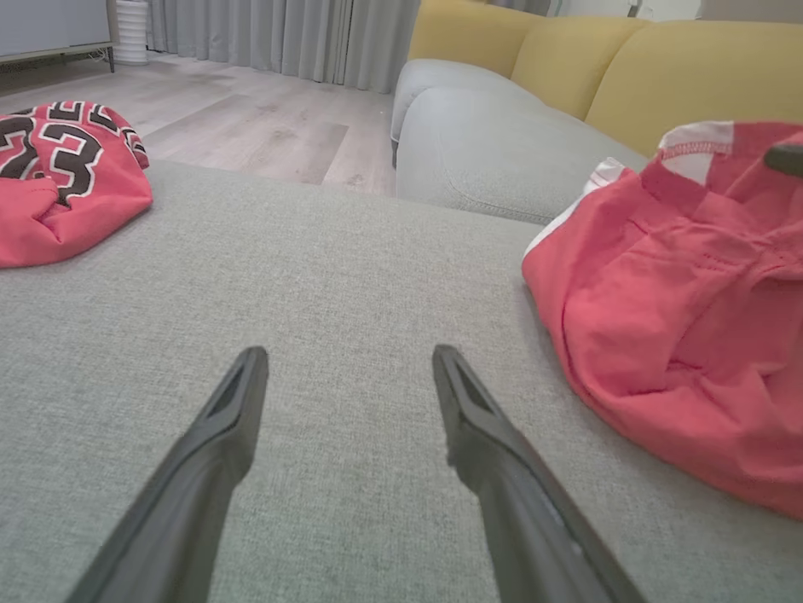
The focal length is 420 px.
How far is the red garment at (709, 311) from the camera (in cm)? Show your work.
Actual size ~ 17.8 cm
Endpoints: (671, 132), (751, 501)
Size in the image = sqrt((751 - 671)**2 + (501 - 132)**2) = 378 px
Depth = focal length * actual size / size in the image = 420 * 17.8 / 378 = 19.8 cm
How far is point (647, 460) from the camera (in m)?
0.18
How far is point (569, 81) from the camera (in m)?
1.59
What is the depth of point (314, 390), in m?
0.19
